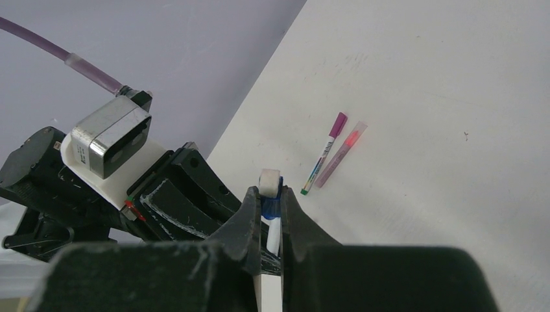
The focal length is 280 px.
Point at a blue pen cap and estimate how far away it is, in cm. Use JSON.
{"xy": [271, 205], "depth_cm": 11.1}
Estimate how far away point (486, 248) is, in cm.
25.6
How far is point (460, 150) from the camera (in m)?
0.303
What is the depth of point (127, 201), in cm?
19.3
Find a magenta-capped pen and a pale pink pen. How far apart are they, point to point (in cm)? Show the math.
Magenta-capped pen: at (325, 153), depth ≈ 43.1 cm
Pale pink pen: at (342, 154), depth ≈ 40.6 cm
Gap in the image plane ≈ 2.0 cm
Depth gap = 43.1 - 40.6 = 2.5 cm
Total distance = sqrt(gap in the image plane^2 + depth gap^2) = sqrt(2.0^2 + 2.5^2) = 3.2 cm
